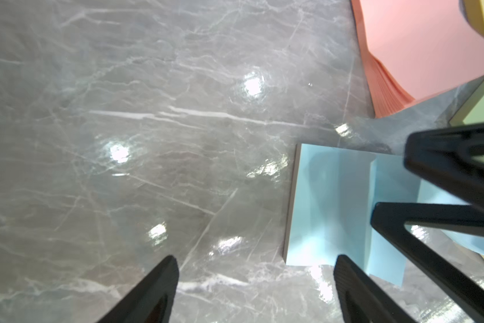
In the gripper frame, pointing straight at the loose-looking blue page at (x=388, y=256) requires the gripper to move down.
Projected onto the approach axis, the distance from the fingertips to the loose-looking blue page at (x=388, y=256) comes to 2.1 cm.
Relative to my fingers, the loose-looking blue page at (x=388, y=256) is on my right.
